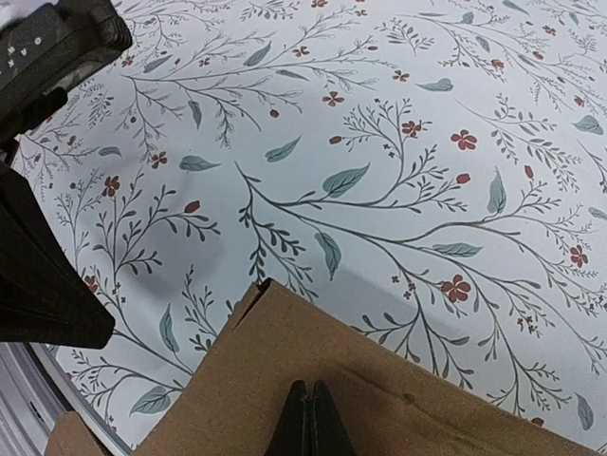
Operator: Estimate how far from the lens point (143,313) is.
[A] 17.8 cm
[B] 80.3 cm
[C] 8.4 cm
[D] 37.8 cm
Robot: [A] 17.8 cm
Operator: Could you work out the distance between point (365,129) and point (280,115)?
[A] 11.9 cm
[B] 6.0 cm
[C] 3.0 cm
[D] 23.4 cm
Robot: [B] 6.0 cm
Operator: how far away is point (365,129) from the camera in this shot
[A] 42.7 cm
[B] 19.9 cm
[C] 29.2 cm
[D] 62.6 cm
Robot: [B] 19.9 cm
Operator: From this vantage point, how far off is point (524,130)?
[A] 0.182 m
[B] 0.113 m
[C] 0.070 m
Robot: [A] 0.182 m
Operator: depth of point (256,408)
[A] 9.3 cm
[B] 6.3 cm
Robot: [A] 9.3 cm
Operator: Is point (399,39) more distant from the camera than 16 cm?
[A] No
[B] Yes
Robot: [B] Yes
